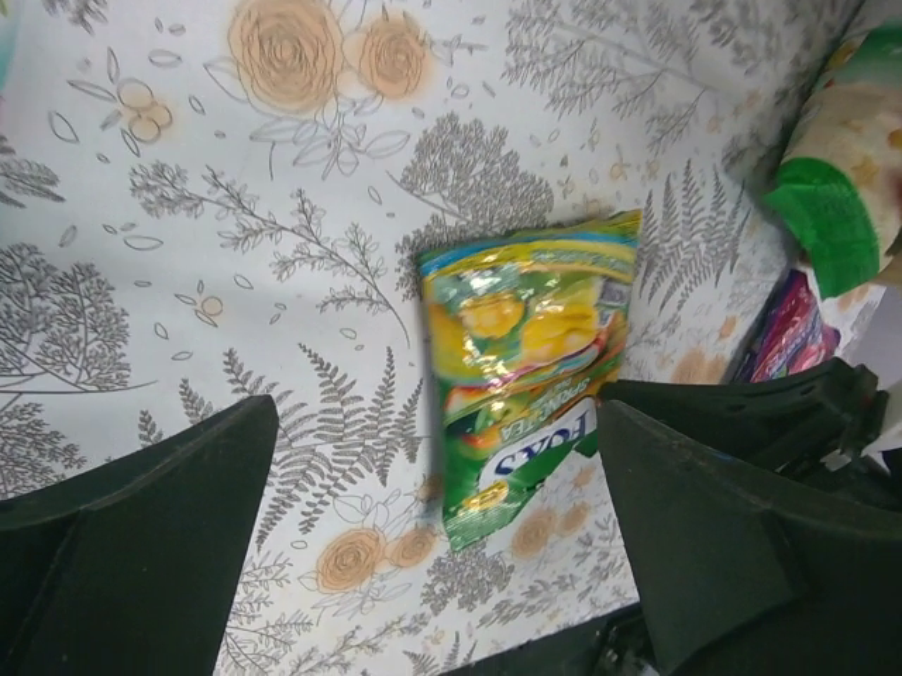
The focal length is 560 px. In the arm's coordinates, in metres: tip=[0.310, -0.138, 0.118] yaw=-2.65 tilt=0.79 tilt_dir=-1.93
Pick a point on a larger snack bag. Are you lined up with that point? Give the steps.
Larger snack bag: pixel (527, 306)
Where the gripper would land if lowered vertically: (290, 313)
Error right in the picture ~ 0.105 m
Error up in the picture ~ -0.010 m
Picture right, in the arm's axes = (cos(yaw), sin(yaw)) = (cos(-2.65), sin(-2.65)) = (-0.882, -0.472)
Picture up, in the arm's axes = (-sin(yaw), cos(yaw)) = (0.472, -0.882)
Move = error right * picture right + error up * picture up = 0.105 * (-0.882, -0.472) + (-0.010) * (0.472, -0.882) = (-0.097, -0.041) m
New position = tip + move = (0.310, -0.138) + (-0.097, -0.041) = (0.213, -0.179) m
Length of the move = sqrt((-0.097)**2 + (-0.041)**2) = 0.105 m
Lined up (within 0.02 m)? 0.105 >= 0.02, so no
